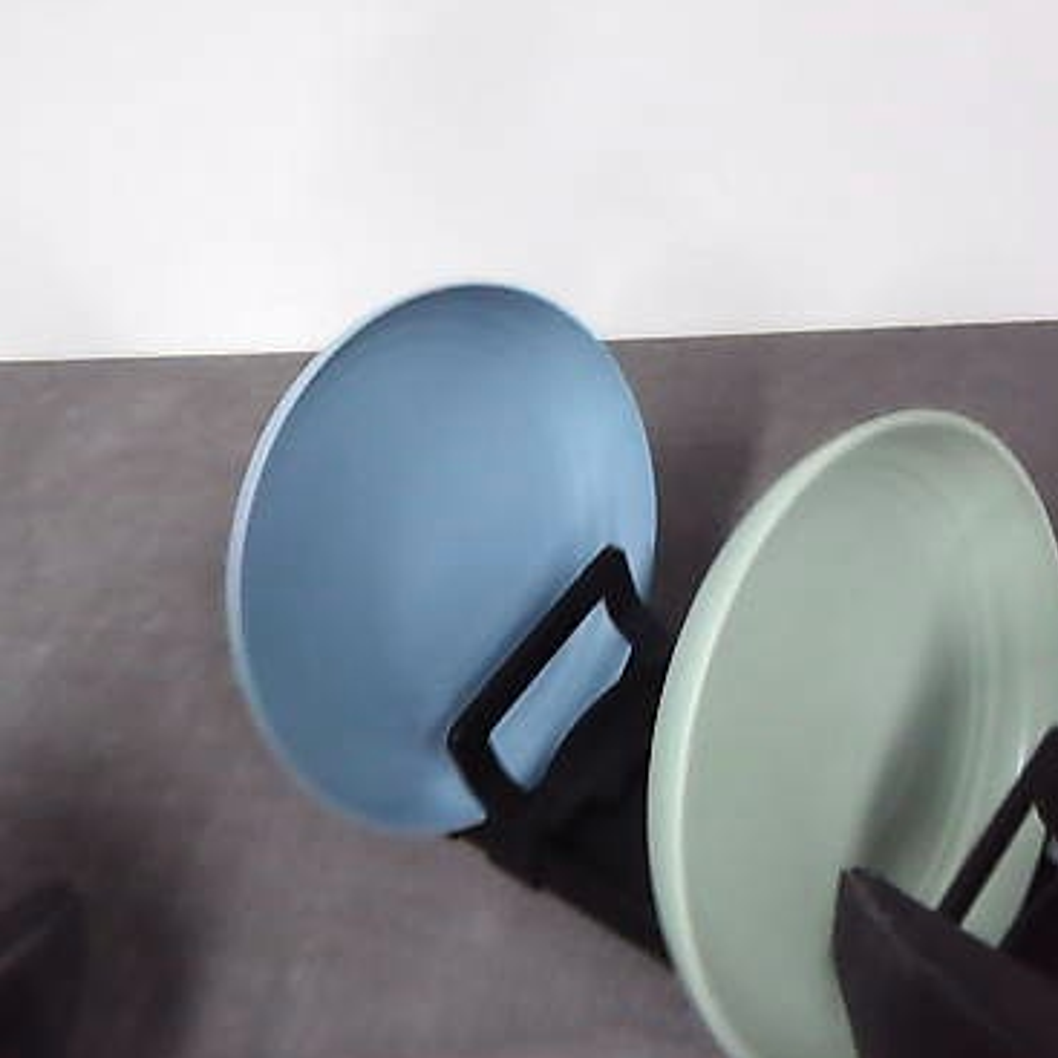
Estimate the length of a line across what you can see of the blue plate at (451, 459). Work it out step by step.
Physical size ≈ 19.6 cm
Edges: (278, 752), (585, 327)
Apparent size = √((585 - 278)² + (752 - 327)²) = 524 px
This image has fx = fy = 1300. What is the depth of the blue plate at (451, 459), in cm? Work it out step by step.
Distance from the camera = focal length · physical size / apparent size = 1300 · 19.6 / 524 = 48.6 cm
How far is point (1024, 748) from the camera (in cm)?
43.3
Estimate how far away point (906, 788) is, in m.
0.43
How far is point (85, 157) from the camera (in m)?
0.72
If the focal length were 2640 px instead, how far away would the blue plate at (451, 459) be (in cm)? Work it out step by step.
Distance from the camera = focal length · physical size / apparent size = 2640 · 19.6 / 524 = 98.7 cm
